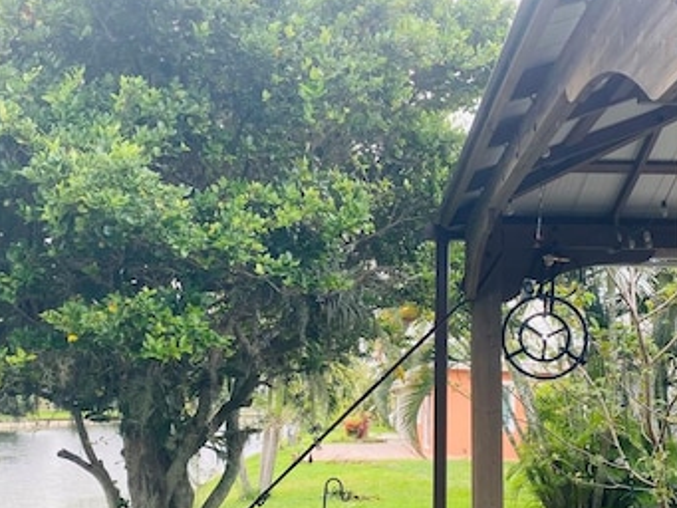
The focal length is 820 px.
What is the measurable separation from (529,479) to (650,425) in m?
2.77

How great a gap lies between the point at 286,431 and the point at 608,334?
33.3 feet

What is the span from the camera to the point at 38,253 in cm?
406

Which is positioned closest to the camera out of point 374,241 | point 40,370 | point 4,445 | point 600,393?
point 40,370

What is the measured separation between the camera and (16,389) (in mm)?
4762

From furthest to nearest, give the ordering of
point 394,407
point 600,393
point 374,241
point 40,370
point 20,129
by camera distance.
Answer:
point 394,407 → point 600,393 → point 374,241 → point 40,370 → point 20,129

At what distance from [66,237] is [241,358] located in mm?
1551

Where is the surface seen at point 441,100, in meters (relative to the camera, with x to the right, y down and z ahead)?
(0.67, -0.98, 5.43)

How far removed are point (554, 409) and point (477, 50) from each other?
5032 millimetres

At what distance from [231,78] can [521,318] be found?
2.74 m

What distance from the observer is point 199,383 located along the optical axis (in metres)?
5.10

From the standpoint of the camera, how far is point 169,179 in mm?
4584

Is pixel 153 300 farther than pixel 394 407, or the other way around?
pixel 394 407

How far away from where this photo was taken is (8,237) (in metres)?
4.26

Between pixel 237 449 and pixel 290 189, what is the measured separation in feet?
7.46

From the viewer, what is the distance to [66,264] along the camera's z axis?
4.14 metres

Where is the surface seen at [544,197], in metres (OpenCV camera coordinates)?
(1.18, -0.32, 4.76)

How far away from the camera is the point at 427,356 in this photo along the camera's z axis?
1027cm

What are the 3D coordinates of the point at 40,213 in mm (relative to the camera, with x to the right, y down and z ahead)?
(-1360, -182, 3778)

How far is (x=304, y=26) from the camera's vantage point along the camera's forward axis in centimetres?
451

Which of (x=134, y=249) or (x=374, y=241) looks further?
(x=374, y=241)

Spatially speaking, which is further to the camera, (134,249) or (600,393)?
(600,393)

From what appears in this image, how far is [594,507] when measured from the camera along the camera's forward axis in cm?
949
